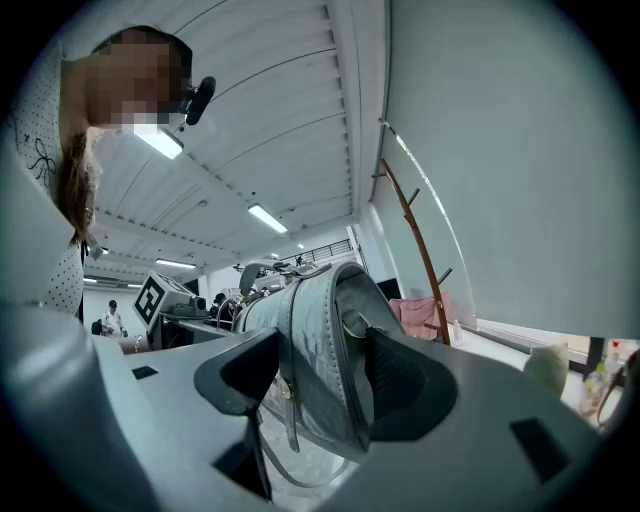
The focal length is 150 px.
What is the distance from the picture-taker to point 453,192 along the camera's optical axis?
0.780m

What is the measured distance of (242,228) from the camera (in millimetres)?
3357

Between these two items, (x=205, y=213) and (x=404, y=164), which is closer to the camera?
(x=404, y=164)

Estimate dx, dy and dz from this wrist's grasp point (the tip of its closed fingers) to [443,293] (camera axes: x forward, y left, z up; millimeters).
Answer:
(891, -995, -264)

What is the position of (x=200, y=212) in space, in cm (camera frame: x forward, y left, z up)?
(231.9, 222.5, 77.3)

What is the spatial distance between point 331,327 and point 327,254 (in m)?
4.541

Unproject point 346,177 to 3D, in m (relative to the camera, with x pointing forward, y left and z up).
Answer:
(2.635, -0.487, 1.439)

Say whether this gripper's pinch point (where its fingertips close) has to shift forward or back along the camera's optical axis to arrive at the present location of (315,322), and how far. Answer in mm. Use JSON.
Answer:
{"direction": "back", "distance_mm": 22}

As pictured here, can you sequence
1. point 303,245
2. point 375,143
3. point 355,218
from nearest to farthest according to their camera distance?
point 375,143, point 355,218, point 303,245

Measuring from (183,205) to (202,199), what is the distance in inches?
15.08

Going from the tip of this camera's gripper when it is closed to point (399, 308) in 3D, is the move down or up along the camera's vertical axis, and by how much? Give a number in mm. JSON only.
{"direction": "down", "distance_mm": 489}

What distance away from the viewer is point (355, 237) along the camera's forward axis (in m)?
4.307

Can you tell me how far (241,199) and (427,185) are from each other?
106.53 inches

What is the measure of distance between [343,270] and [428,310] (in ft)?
4.566

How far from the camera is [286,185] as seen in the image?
2.444m

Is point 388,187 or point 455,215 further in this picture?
point 388,187

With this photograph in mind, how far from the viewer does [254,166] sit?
1864 mm

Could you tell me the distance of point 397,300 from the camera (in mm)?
1451

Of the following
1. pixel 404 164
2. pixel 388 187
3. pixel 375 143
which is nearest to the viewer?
pixel 404 164

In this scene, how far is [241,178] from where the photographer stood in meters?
1.991

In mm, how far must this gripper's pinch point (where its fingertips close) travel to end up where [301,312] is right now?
22

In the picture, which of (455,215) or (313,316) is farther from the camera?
(455,215)

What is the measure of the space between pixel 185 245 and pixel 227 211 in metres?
1.859

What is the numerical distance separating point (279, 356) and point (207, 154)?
2.296m

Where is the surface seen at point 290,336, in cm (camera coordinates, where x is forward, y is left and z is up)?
(8.9, 1.9, -5.3)

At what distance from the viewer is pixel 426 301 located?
1124 millimetres

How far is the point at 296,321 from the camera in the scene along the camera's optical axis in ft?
0.300
